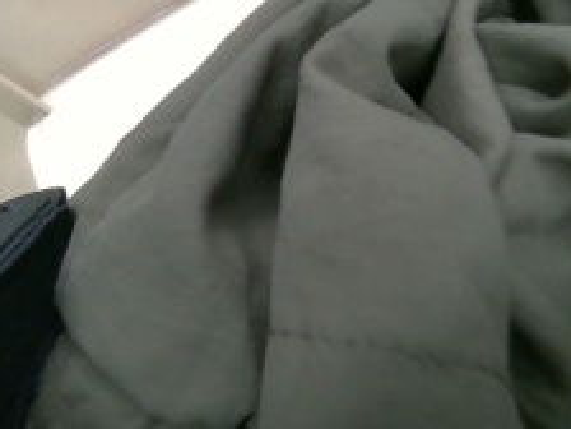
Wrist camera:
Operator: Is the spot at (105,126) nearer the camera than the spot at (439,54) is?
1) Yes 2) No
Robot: 2
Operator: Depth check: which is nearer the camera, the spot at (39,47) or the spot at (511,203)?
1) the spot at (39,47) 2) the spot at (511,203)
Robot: 2
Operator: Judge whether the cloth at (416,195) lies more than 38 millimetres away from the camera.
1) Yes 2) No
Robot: 1
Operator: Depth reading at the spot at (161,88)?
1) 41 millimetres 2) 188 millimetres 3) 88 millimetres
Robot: 2
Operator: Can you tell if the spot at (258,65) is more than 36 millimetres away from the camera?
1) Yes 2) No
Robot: 1
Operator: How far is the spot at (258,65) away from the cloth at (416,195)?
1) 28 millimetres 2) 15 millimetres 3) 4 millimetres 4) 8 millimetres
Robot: 1
